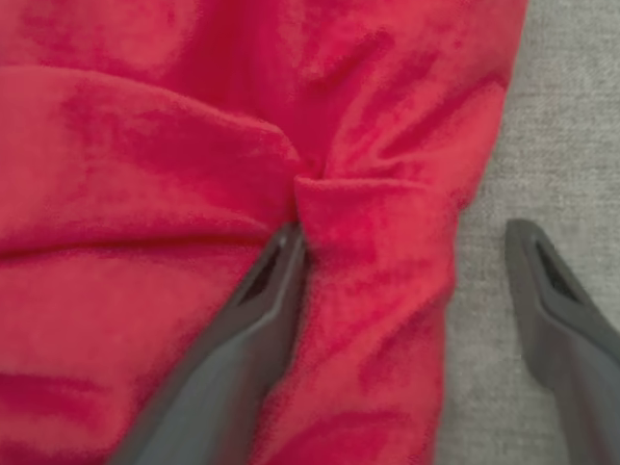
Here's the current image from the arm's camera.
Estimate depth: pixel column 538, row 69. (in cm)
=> 11.2 cm or so.
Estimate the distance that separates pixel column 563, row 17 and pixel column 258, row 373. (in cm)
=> I get 11.0 cm.
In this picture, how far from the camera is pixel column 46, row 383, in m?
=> Maybe 0.086 m.
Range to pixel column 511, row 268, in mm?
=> I'd say 90 mm.
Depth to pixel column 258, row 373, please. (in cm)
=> Its depth is about 8.2 cm.
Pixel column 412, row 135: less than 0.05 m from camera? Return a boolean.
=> False
